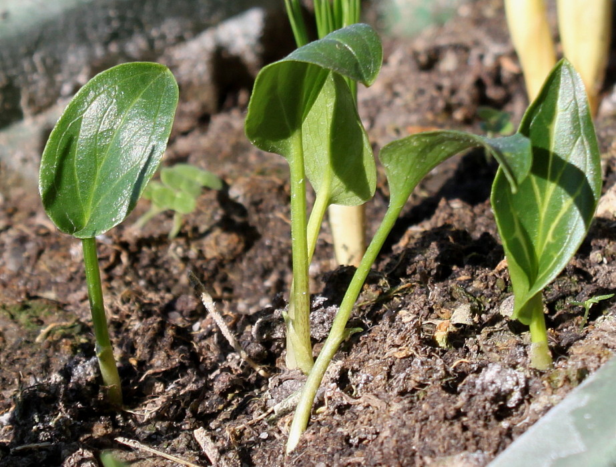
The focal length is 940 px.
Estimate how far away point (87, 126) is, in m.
0.193
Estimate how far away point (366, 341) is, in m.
0.212
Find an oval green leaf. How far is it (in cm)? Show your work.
Position in the image: (550, 188)
Edges: (524, 322), (572, 66)
Size in pixels = sqrt((572 - 524)^2 + (322 - 66)^2) = 260 px
Actual size: about 5.0 cm
Distance = focal length * actual size / size in pixels = 940 * 5.0 / 260 = 18.1 cm
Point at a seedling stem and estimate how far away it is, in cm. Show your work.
Position in the image: (299, 269)
Edges: (297, 131), (303, 371)
Size in pixels = sqrt((303 - 297)^2 + (371 - 131)^2) = 240 px
Actual size: about 5.1 cm
Distance = focal length * actual size / size in pixels = 940 * 5.1 / 240 = 20.0 cm
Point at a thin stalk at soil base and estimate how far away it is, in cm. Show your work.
Position in the image: (338, 329)
Edges: (286, 451), (390, 207)
Size in pixels = sqrt((390 - 286)^2 + (451 - 207)^2) = 265 px
Actual size: about 5.5 cm
Distance = focal length * actual size / size in pixels = 940 * 5.5 / 265 = 19.5 cm
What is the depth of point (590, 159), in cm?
18.0
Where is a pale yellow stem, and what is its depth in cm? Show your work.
Position in the image: (348, 233)
Edges: (345, 206), (351, 265)
Size in pixels = sqrt((351 - 345)^2 + (265 - 206)^2) = 59 px
Actual size: about 1.6 cm
Distance = focal length * actual size / size in pixels = 940 * 1.6 / 59 = 25.5 cm
